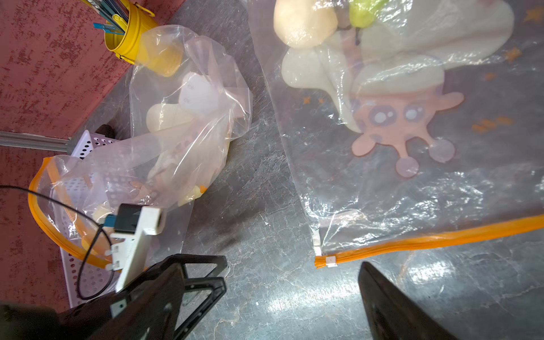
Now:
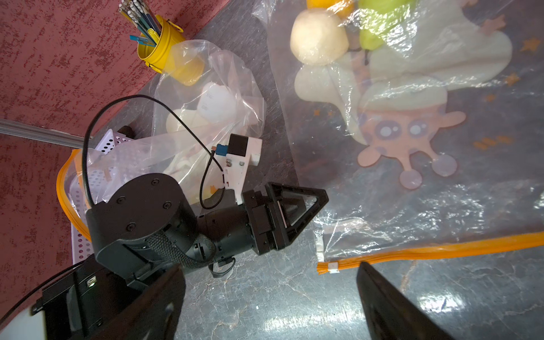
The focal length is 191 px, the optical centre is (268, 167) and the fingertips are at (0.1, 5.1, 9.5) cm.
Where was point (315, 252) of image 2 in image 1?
[312, 247]
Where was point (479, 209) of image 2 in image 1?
[478, 196]
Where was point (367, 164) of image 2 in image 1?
[361, 153]
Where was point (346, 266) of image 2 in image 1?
[344, 259]
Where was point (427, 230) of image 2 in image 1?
[426, 220]
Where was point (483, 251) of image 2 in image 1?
[481, 238]
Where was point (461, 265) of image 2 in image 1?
[459, 251]
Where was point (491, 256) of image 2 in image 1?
[489, 241]
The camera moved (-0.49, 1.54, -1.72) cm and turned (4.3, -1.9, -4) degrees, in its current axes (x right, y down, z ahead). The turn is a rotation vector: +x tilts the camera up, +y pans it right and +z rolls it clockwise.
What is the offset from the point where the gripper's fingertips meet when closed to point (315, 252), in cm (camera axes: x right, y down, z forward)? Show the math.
Match in image 1: (312, 247)
Lens distortion: small
Corrected for the turn = (312, 247) rotated by (-4.3, 1.9, 4) degrees = (314, 268)
Shift in y = 268 - 252 = 16 px
Pixels from centre = 268 - 167 = 101 px
Depth = (focal length * move down - pixels from centre * move ahead) / shift = (191 * 1.54 - 101 * (-1.72)) / 16 = (294.14 - (-173.72)) / 16 = 467.86 / 16 = 29.2 cm
Right of the camera ≈ 7.1 cm
Down from the camera ≈ 12.2 cm
From the fingertips = (right, down, depth) - fingertips = (7.1, 12.2, 29.2) - (0.1, 5.1, 9.5) = (7.0, 7.1, 19.7) cm
Between the fingers? no
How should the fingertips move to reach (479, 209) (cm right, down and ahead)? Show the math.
Match in image 1: (478, 196)
Lens distortion: small
Corrected for the turn = (478, 196) rotated by (-4.3, 1.9, 4) degrees = (493, 228)
Shift in y = 228 - 209 = 19 px
Pixels from centre = 228 - 167 = 61 px
Depth = (focal length * move down - pixels from centre * move ahead) / shift = (191 * 1.54 - 61 * (-1.72)) / 19 = (294.14 - (-104.92)) / 19 = 399.06 / 19 = 21.0 cm
Right of the camera ≈ 23.2 cm
Down from the camera ≈ 4.3 cm
From the fingertips = (right, down, depth) - fingertips = (23.2, 4.3, 21.0) - (0.1, 5.1, 9.5) = (23.1, -0.8, 11.5) cm
Between the fingers? no
